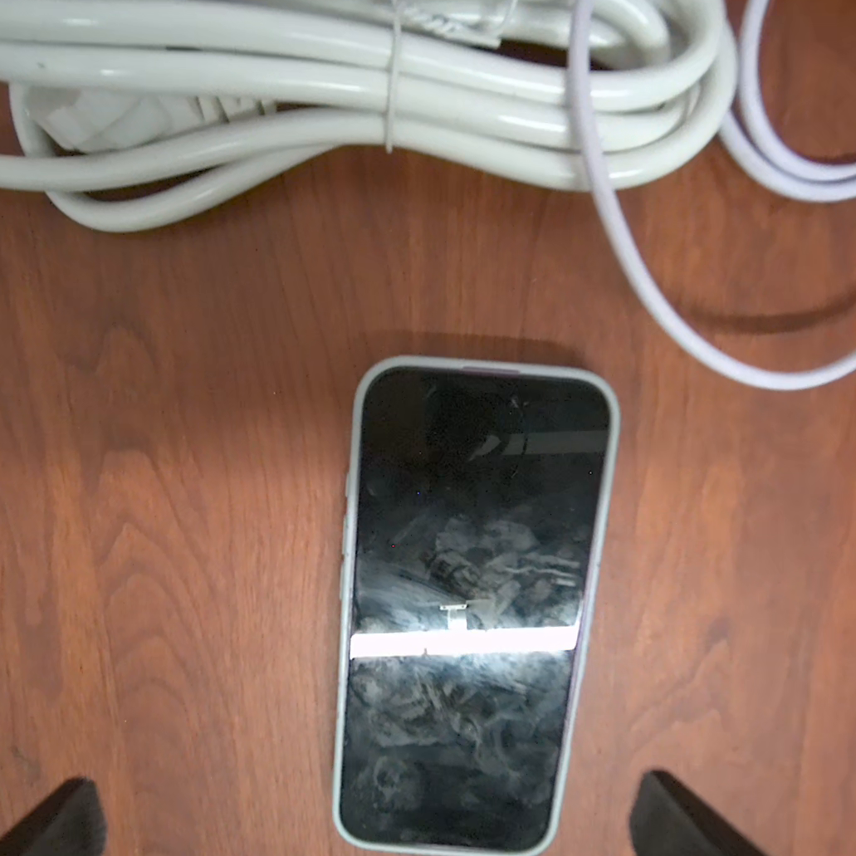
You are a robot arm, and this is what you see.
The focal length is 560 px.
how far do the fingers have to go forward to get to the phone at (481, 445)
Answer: 8.3 centimetres
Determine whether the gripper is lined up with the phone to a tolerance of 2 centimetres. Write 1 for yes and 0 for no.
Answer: 0
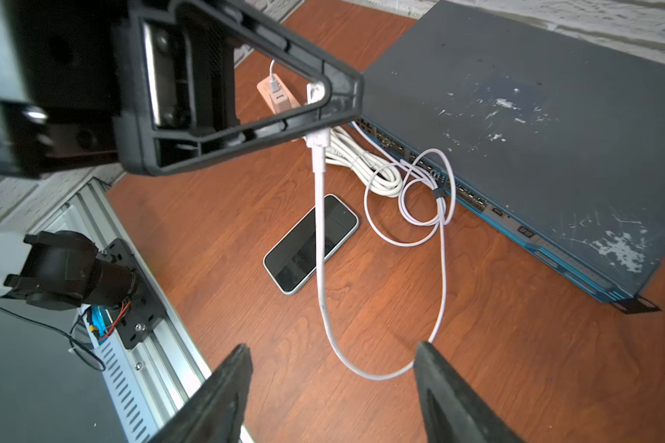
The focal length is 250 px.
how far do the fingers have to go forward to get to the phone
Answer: 24.3 centimetres
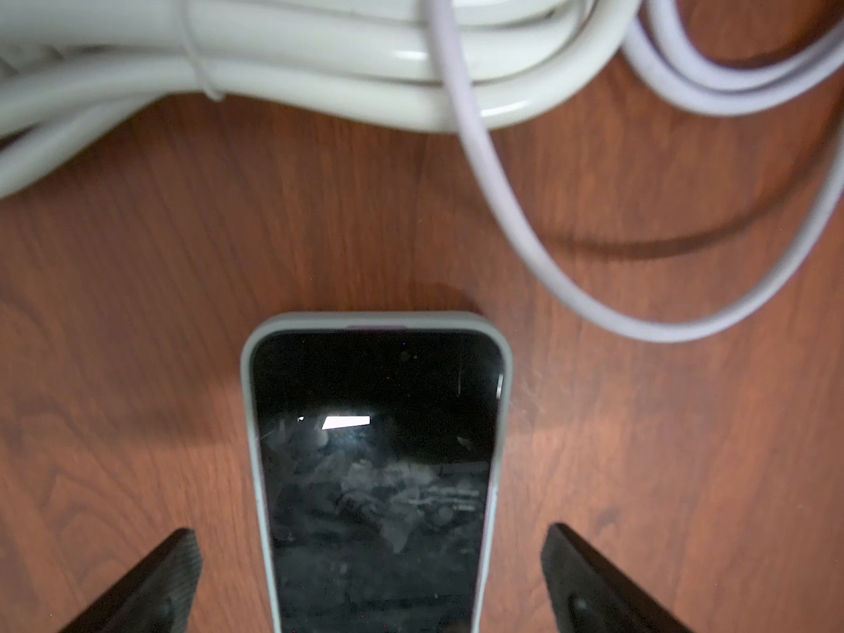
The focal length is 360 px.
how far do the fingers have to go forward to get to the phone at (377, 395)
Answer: 2.2 centimetres
